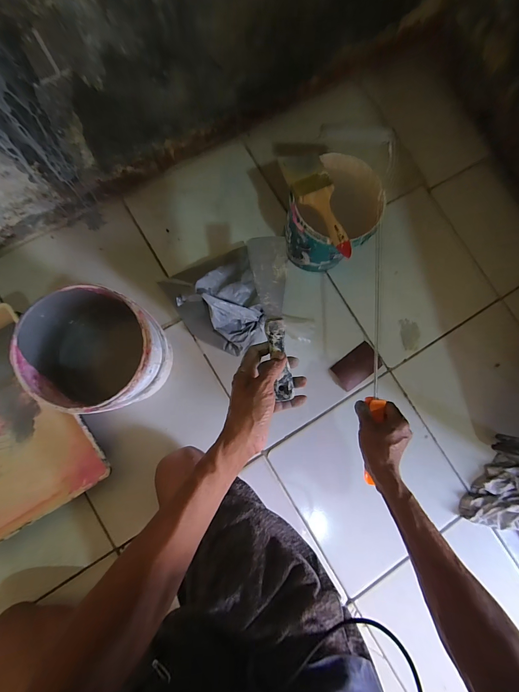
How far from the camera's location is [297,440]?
2.060 feet

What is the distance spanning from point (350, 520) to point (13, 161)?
2.924 feet

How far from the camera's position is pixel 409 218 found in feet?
2.304

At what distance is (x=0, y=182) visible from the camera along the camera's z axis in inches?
19.94

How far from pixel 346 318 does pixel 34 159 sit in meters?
0.644

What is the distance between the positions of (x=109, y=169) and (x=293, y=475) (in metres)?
0.717

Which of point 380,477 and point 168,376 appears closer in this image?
point 380,477

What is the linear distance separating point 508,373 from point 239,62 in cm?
83.7

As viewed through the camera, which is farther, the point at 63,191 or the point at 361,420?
the point at 63,191

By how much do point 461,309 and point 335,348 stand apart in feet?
1.035

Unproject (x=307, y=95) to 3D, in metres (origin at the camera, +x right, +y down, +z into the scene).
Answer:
(0.111, -0.583, 0.694)

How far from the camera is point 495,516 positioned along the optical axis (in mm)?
617

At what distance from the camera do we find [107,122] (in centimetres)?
50.9

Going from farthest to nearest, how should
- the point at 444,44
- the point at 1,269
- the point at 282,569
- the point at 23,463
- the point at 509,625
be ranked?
the point at 444,44 > the point at 1,269 > the point at 23,463 > the point at 282,569 > the point at 509,625

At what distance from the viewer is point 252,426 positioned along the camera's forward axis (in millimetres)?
305

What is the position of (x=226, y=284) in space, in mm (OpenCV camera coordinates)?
(-60, -113, 552)

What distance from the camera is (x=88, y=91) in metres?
0.452

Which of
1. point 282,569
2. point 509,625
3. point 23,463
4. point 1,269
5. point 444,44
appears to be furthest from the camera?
point 444,44

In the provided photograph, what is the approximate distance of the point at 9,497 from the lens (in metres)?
0.546

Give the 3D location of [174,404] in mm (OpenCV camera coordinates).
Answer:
(-177, 121, 622)

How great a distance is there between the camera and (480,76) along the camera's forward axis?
0.676m

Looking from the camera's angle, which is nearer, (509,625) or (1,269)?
(509,625)

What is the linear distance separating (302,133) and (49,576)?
108.9 centimetres
